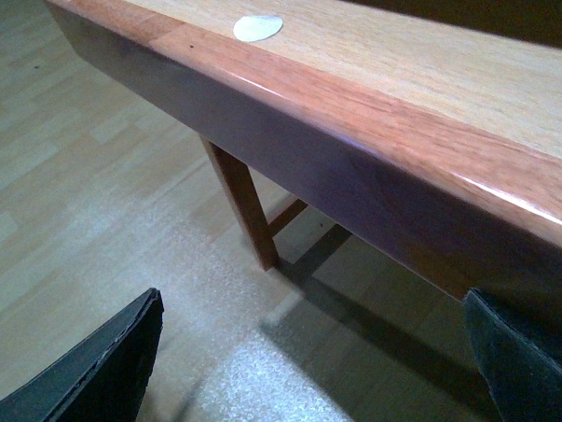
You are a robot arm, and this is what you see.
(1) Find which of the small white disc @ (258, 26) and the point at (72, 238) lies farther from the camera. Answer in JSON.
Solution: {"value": "point at (72, 238)"}
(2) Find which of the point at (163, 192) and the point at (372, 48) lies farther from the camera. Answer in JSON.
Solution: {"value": "point at (163, 192)"}
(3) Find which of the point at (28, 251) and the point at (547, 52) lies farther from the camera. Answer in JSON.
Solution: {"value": "point at (28, 251)"}
